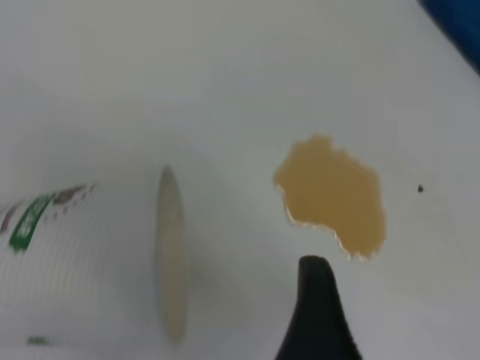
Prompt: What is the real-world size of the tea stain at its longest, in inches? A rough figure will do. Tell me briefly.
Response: Estimated 3 inches.

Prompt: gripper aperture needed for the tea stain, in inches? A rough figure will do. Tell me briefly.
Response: Around 2 inches across.

